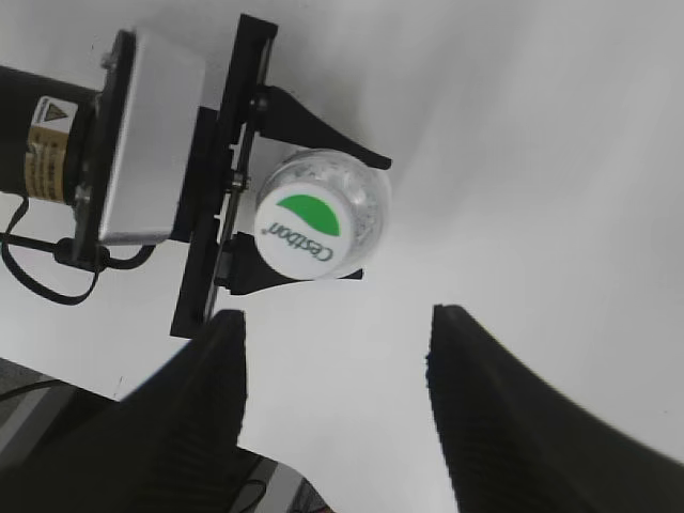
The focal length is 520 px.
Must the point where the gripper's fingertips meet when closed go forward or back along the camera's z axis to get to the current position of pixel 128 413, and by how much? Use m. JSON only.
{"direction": "back", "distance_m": 0.043}

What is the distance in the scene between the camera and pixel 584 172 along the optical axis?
0.316m

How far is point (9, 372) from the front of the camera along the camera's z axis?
1027 millimetres

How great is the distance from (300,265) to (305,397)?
0.211 meters

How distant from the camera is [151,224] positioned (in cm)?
17.5

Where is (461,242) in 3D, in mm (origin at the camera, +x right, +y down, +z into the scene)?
(72, 3, 327)

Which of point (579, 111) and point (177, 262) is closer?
point (579, 111)

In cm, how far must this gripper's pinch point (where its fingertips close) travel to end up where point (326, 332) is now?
22.4

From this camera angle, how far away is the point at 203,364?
0.091 metres

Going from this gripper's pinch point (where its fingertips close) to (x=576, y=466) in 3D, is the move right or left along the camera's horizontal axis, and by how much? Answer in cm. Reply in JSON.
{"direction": "right", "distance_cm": 2.9}

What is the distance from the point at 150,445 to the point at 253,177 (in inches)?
10.62

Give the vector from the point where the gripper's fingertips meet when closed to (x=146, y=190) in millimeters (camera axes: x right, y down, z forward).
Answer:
(-63, -41, 51)

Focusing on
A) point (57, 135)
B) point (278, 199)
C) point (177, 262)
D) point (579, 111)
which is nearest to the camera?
point (278, 199)

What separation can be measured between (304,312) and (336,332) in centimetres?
2.5

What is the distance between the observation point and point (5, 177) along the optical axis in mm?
223

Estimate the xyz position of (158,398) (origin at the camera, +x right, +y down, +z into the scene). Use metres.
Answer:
(-0.029, 0.025, 0.082)

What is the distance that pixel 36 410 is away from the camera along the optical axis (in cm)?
74.9

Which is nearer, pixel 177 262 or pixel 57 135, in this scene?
pixel 57 135

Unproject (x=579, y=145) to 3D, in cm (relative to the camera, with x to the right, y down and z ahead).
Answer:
(13.9, -5.4, 31.3)

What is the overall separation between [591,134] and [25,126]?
293 mm

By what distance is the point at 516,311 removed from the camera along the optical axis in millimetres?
331

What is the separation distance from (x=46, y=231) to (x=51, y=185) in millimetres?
136

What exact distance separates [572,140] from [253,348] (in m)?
0.237

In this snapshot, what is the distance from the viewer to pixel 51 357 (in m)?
0.356

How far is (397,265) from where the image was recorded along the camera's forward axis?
33.2 centimetres

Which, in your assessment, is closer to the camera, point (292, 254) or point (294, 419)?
point (292, 254)

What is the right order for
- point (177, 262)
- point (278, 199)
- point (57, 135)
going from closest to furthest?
point (278, 199), point (57, 135), point (177, 262)
